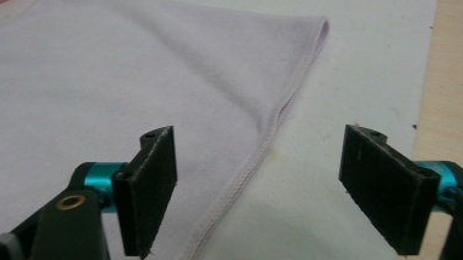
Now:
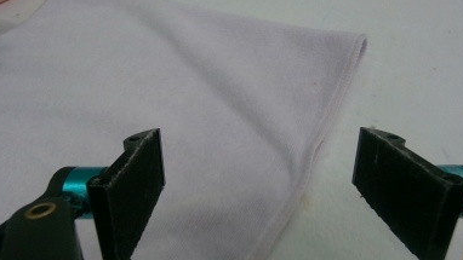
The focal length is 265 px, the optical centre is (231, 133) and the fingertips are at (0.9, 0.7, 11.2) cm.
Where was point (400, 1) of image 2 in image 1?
out of view
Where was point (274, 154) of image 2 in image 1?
[244, 116]
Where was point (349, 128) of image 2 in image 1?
[313, 95]
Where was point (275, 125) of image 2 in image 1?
[246, 92]
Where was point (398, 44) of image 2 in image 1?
[357, 26]
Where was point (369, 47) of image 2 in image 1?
[331, 30]
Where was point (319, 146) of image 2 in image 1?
[283, 108]
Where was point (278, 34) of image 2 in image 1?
[251, 21]
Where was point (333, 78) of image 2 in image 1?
[298, 54]
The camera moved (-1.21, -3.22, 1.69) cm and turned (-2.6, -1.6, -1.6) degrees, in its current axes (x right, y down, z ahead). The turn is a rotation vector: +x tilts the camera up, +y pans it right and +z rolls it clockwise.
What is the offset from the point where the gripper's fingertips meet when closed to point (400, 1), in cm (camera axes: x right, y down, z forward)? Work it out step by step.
Same point in image 1: out of view, so can't triangulate
Depth ≈ 25.3 cm
Right of the camera ≈ 16.4 cm
Down from the camera ≈ -12.8 cm
From the fingertips = (right, down, depth) − fingertips = (16.4, -12.8, 25.3) − (0.9, 0.7, 11.2) = (15.5, -13.5, 14.1) cm
Would the fingertips close on that exact spot? no
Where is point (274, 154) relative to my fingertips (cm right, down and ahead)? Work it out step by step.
Same point in image 1: (244, 116)
Lens distortion: small
Without the rotation = (244, 116) rotated by (2.6, 1.6, 1.6) degrees = (252, 104)
Parallax in y = 104 − 154 = -50 px
Pixels from centre = 104 − 133 = -29 px
Depth = (focal length × move down − pixels from centre × move ahead) ÷ parallax = (265 × (-3.22) − (-29) × 1.69) ÷ (-50) = (-853.3 − (-49.01)) ÷ (-50) = -804.29 ÷ (-50) = 16.1 cm
Right of the camera = (x − centre x) × depth ÷ focal length = (274 − 231) × 16.1 ÷ 265 = 2.6 cm
Down from the camera = (y − centre y) × depth ÷ focal length = (154 − 133) × 16.1 ÷ 265 = 1.3 cm
From the fingertips = (right, down, depth) − fingertips = (2.6, 1.3, 16.1) − (0.9, 0.7, 11.2) = (1.7, 0.6, 4.9) cm
Would the fingertips close on that exact spot? no
